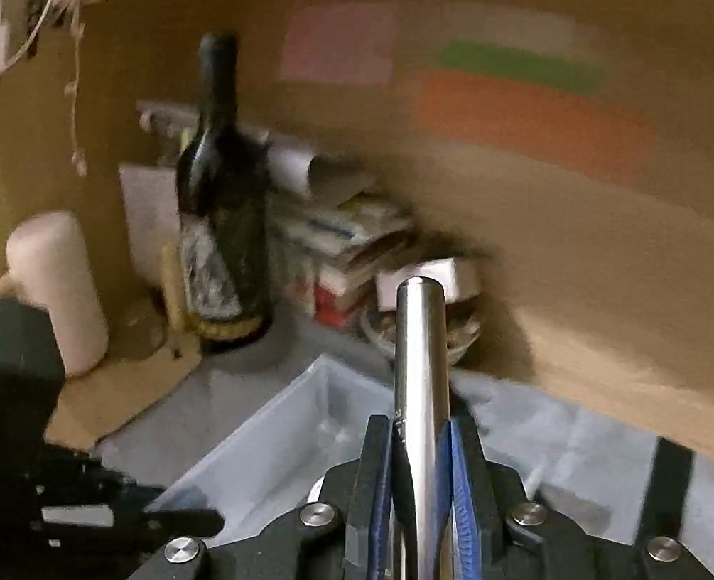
real distance the spot at (213, 85) to the spot at (496, 535):
31.6 centimetres
real distance the spot at (281, 411) to the spot at (212, 139):
20.0 centimetres
real distance the spot at (563, 363) to the spot at (89, 391):
46.8 centimetres
